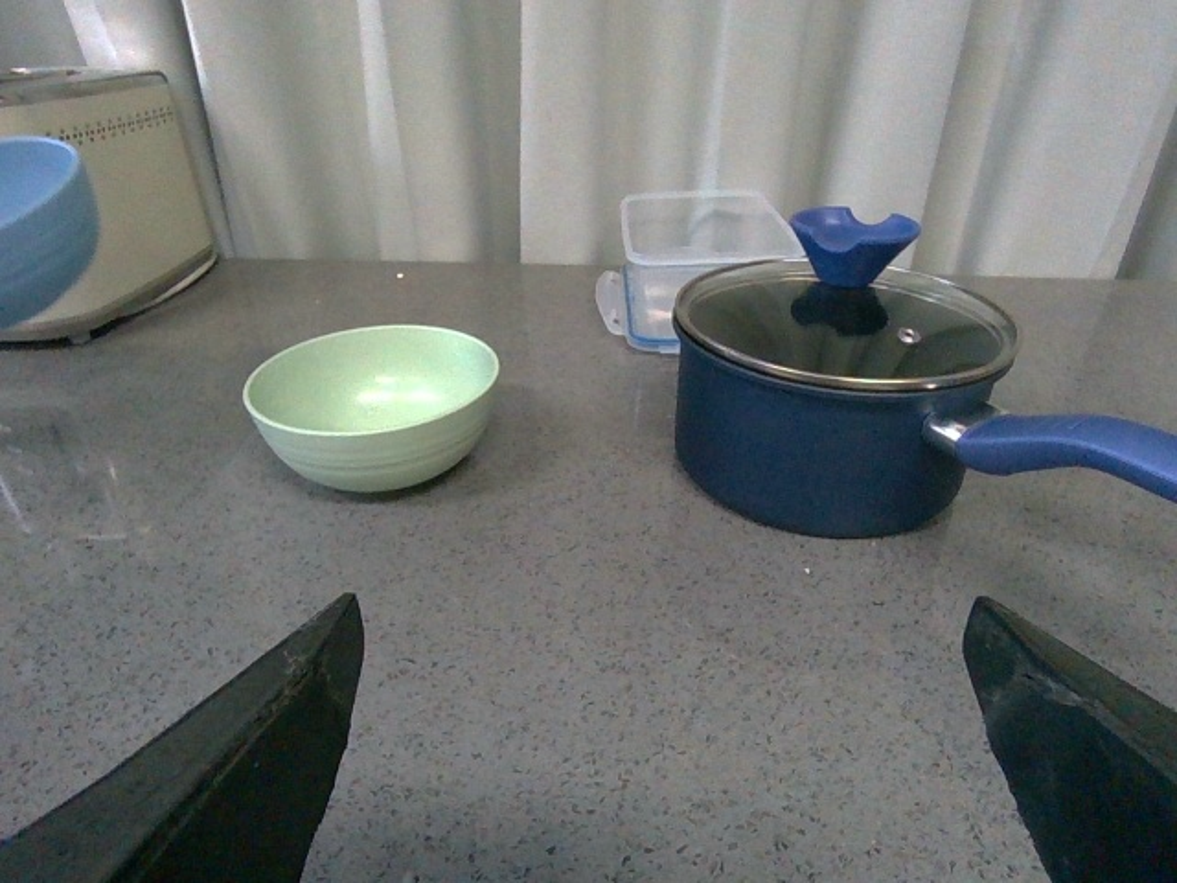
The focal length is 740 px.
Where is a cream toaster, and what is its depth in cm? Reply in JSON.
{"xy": [111, 183], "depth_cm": 57.7}
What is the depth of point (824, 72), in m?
0.65
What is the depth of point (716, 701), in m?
0.27
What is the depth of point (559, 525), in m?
0.36
